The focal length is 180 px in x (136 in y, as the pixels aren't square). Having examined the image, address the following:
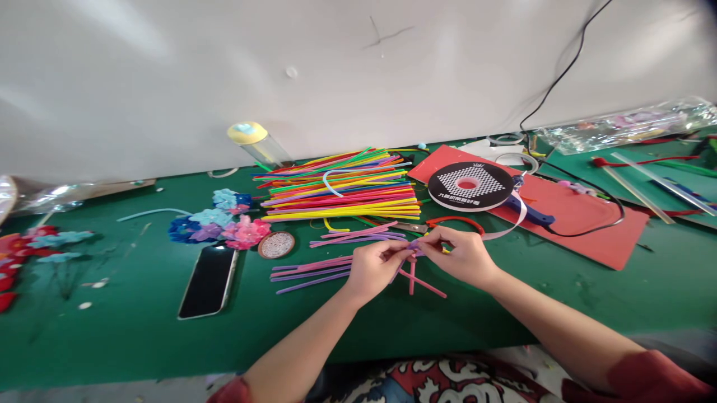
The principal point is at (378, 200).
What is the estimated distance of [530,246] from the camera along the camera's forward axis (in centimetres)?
30.9

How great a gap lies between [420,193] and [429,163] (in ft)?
0.355

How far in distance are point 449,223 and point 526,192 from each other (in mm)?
184

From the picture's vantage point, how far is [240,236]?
32.6cm

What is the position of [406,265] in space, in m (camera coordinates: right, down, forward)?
(0.046, 0.143, 0.292)

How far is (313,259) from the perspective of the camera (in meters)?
0.333

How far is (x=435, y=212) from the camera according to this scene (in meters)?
0.361

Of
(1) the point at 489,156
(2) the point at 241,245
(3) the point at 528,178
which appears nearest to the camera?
(2) the point at 241,245

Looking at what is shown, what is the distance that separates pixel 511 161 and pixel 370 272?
17.88 inches

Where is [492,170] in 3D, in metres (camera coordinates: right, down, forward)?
(0.227, -0.083, 0.350)

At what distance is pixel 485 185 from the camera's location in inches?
13.19

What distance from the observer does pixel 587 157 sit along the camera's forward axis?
392 mm

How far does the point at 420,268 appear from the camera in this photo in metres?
0.290

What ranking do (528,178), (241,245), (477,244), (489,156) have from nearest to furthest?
1. (477,244)
2. (241,245)
3. (528,178)
4. (489,156)

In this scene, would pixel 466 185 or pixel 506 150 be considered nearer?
pixel 466 185

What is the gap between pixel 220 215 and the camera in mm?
359

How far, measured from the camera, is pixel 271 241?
1.180 feet

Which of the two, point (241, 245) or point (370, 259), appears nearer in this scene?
point (370, 259)

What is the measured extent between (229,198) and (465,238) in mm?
450

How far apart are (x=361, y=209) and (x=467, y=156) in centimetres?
30.7

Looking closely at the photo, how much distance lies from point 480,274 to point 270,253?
1.176ft

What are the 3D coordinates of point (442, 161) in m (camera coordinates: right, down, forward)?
(0.152, -0.126, 0.418)

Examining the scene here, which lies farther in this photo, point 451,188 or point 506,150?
point 506,150
